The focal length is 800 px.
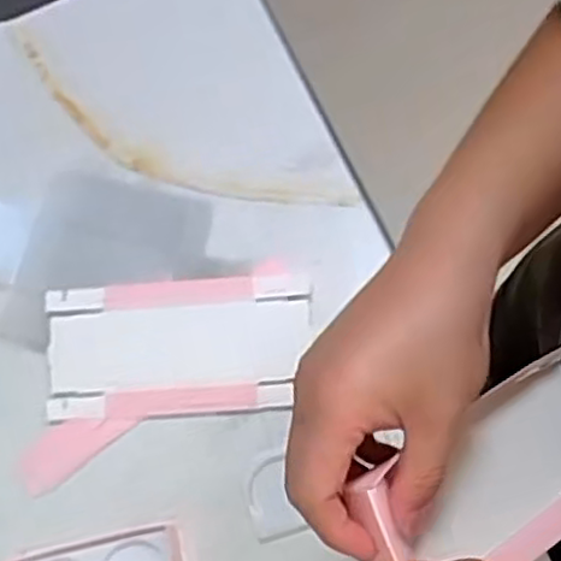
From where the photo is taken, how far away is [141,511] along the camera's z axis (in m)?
0.732

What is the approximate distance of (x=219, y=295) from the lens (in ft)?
2.555

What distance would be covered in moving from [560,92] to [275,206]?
42.6 cm

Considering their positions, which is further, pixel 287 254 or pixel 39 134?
pixel 39 134

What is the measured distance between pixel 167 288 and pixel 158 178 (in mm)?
113

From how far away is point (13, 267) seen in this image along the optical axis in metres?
0.812

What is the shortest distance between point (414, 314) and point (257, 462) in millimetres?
407

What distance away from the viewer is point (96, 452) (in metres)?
0.760

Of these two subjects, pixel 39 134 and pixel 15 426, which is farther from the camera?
pixel 39 134

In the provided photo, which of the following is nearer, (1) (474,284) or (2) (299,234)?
(1) (474,284)

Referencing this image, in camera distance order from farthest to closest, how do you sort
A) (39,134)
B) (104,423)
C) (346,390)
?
(39,134) > (104,423) > (346,390)

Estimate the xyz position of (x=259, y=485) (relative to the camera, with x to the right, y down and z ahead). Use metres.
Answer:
(-0.019, 0.185, 0.718)

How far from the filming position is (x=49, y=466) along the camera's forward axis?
76.4 cm

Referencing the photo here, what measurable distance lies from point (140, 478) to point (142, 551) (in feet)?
0.217

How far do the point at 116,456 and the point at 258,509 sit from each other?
0.459 feet

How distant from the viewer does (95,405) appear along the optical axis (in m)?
0.773

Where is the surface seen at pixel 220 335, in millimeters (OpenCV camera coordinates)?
(-53, 53, 764)

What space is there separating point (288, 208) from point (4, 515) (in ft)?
1.252

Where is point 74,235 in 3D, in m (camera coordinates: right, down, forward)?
(-0.187, -0.036, 0.816)

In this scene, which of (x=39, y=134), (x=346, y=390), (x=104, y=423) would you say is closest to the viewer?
(x=346, y=390)

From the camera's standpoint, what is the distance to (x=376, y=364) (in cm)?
34.7

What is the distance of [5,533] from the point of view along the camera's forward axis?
2.458 feet

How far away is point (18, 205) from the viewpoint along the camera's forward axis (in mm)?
836
